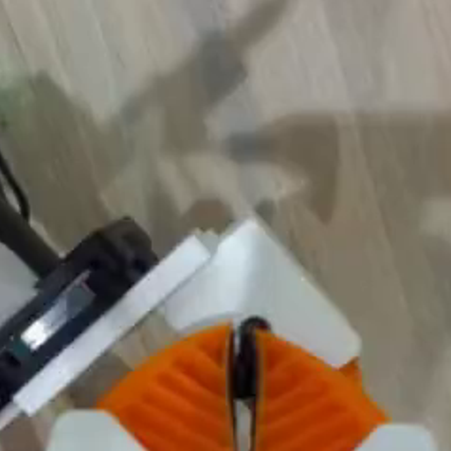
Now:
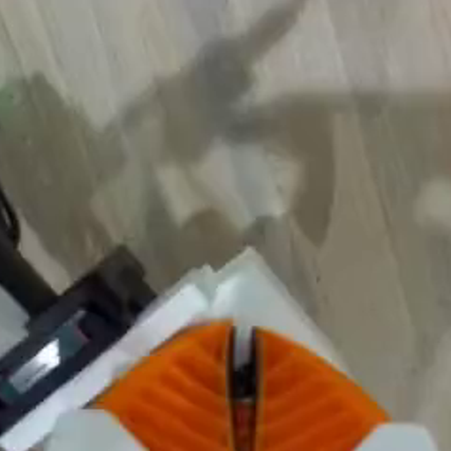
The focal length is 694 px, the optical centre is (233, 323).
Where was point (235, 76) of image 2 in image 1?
[233, 73]
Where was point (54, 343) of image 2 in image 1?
[62, 302]
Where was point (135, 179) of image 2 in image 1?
[138, 174]
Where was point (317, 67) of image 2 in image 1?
[313, 63]
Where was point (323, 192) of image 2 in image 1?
[320, 184]
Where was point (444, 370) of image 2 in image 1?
[441, 358]
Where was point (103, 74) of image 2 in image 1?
[106, 73]
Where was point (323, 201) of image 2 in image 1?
[320, 193]
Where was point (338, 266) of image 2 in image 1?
[336, 256]
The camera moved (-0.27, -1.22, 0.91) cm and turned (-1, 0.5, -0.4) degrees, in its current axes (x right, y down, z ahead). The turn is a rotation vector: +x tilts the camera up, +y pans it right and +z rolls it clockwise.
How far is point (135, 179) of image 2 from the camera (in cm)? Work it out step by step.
In image 1: (138, 174)
Lens distortion: small
With the camera's turn undone = (138, 174) rotated by (1, -0.5, 0.4) degrees = (133, 160)
Shift in y = 160 - 179 = -19 px
Pixels from centre = 160 - 323 = -163 px
Depth = (focal length * move down - pixels from centre * move ahead) / shift = (694 * (-1.22) - (-163) * 0.91) / (-19) = (-846.68 - (-148.33)) / (-19) = -698.35 / (-19) = 36.8 cm
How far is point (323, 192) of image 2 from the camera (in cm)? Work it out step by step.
In image 1: (320, 184)
Lens distortion: small
With the camera's turn undone = (320, 184) rotated by (1, -0.5, 0.4) degrees = (315, 172)
Shift in y = 172 - 192 = -20 px
Pixels from centre = 172 - 323 = -151 px
Depth = (focal length * move down - pixels from centre * move ahead) / shift = (694 * (-1.22) - (-151) * 0.91) / (-20) = (-846.68 - (-137.41)) / (-20) = -709.27 / (-20) = 35.5 cm
